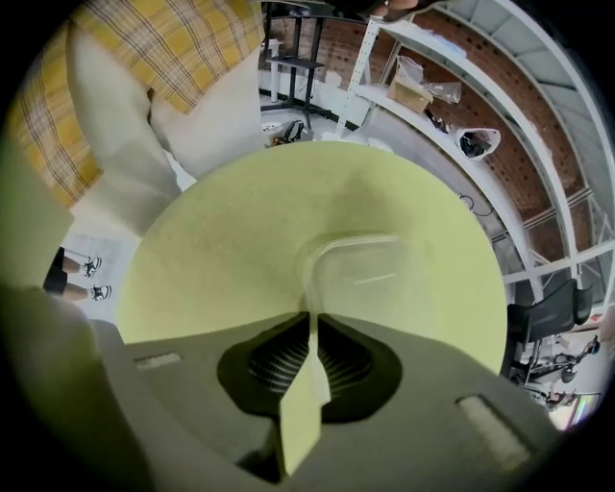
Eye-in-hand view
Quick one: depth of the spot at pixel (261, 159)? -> It's 15.6 cm away.
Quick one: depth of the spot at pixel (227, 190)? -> It's 14.1 cm away.
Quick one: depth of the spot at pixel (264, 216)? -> It's 14.6 cm away.
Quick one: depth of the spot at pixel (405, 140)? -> It's 112.9 cm away.
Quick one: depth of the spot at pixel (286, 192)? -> It's 15.2 cm away.
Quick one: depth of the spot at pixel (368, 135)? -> It's 112.7 cm away.
